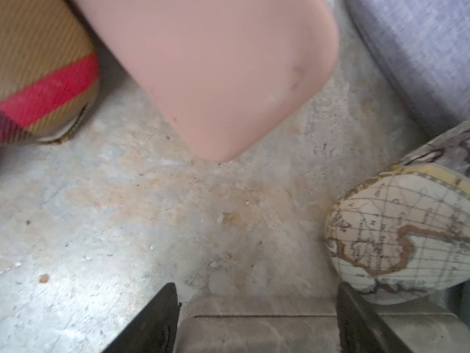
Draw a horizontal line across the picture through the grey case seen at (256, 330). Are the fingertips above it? yes
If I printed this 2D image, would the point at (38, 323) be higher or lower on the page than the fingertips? lower
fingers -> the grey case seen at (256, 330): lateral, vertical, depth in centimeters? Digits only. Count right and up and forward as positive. [0.0, -0.9, -0.9]
